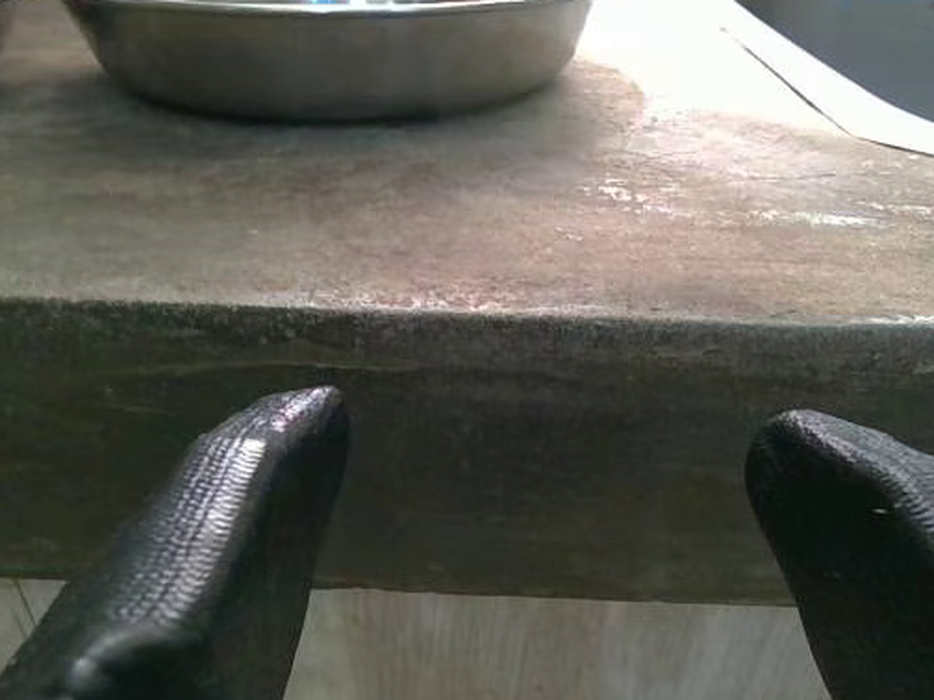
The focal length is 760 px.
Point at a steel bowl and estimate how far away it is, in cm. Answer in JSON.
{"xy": [249, 26], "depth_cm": 17.9}
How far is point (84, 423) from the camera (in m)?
0.143
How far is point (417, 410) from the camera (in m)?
0.140
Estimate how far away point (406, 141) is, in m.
0.202
